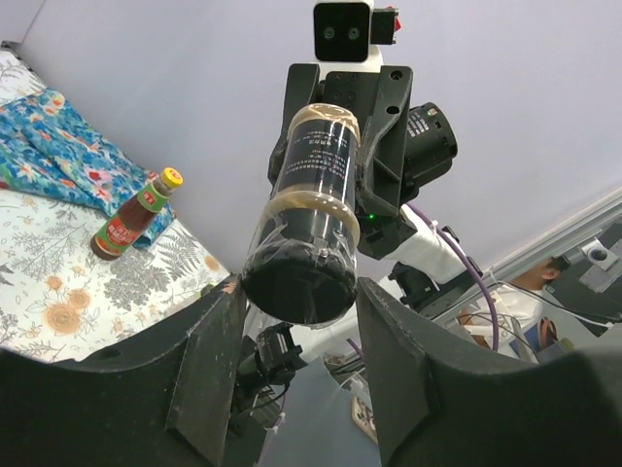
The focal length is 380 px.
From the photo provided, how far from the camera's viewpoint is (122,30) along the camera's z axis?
0.76m

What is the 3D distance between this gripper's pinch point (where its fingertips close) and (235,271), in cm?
79.7

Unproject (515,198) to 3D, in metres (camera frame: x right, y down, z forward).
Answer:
(0.432, -0.077, 0.770)

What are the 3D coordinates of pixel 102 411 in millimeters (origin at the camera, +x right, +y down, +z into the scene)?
(-27, 24, 52)

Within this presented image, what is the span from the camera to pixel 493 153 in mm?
743

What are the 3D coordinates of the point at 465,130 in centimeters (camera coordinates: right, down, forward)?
(31.3, -20.5, 73.4)

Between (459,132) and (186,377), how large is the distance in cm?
77.3

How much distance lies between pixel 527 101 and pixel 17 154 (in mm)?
872

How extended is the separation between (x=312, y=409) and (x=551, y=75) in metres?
0.80

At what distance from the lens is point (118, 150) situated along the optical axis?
80.8 centimetres

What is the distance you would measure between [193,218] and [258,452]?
50.9 cm

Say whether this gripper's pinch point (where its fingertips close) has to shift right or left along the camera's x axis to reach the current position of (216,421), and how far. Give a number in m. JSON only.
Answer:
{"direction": "left", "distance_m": 0.022}

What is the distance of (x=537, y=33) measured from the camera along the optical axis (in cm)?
66.0

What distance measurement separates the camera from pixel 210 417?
3.73 inches

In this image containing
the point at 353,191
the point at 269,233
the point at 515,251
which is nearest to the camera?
the point at 269,233

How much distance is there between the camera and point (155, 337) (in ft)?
0.28

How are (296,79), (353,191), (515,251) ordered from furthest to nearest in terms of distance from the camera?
(515,251), (296,79), (353,191)

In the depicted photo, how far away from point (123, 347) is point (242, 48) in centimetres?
78.7

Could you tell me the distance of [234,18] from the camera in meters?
0.73

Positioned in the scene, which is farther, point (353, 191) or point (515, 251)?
point (515, 251)

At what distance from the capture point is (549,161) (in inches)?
28.95

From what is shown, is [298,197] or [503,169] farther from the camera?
[503,169]

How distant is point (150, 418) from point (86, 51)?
936 mm

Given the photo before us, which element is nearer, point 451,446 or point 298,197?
point 451,446

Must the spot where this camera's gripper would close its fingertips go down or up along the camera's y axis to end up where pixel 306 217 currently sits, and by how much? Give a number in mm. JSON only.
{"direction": "up", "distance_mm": 25}

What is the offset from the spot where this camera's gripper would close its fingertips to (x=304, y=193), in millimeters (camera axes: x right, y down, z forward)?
(2, -34, -6)

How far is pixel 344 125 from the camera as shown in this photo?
0.18 metres
